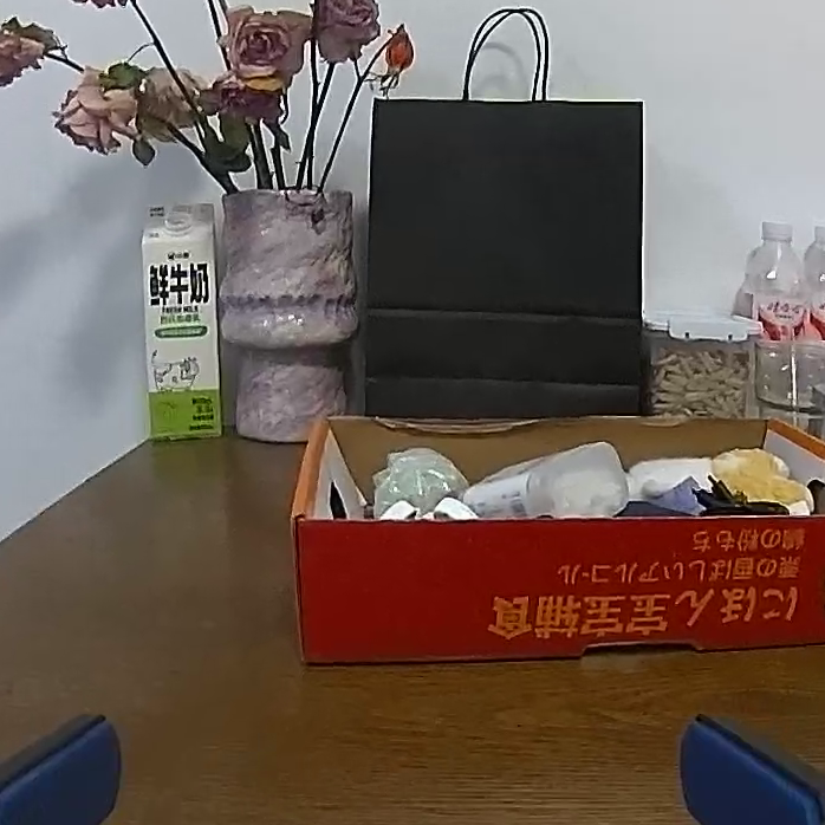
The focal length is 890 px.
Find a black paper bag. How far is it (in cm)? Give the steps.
Location: (505, 253)
Edge pixels: (369, 221), (642, 221)
Size in the image = 642 − 369 = 273 px
Real size ≈ 25.2 cm
Depth = focal length × real size ÷ size in the image = 890 × 25.2 ÷ 273 = 82.2 cm
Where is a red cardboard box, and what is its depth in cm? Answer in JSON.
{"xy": [615, 595], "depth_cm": 40.2}
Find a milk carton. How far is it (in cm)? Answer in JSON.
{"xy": [181, 326], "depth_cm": 84.5}
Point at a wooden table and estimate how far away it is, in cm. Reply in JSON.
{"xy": [197, 658], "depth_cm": 42.1}
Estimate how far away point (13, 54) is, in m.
0.68
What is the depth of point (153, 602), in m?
0.49
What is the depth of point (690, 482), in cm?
53.6
